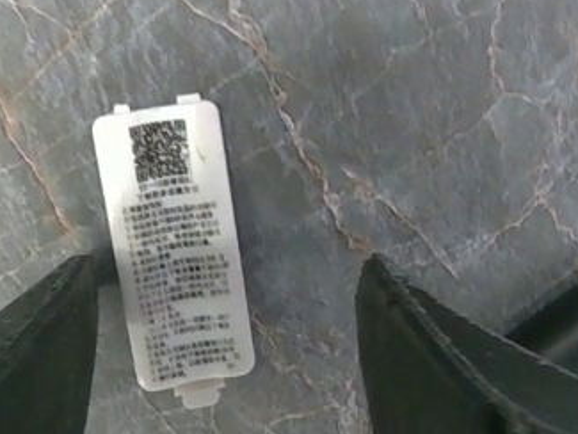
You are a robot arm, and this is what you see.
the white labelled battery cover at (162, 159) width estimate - 2.4 cm
